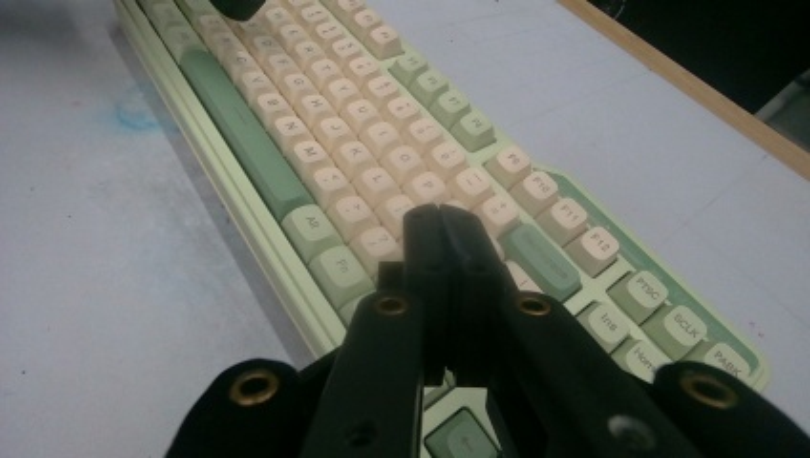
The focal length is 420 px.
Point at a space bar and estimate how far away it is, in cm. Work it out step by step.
Location: (279, 186)
Edge pixels: (227, 142), (257, 121)
Size in pixels = √((257 - 227)² + (142 - 121)²) = 37 px
Physical size ≈ 1.7 cm
Distance = focal length × physical size / size in pixels = 420 × 1.7 / 37 = 19.3 cm
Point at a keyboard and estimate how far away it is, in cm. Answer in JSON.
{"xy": [339, 136], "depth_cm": 20.1}
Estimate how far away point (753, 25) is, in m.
1.327
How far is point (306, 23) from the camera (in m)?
0.250
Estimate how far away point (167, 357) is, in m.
0.155
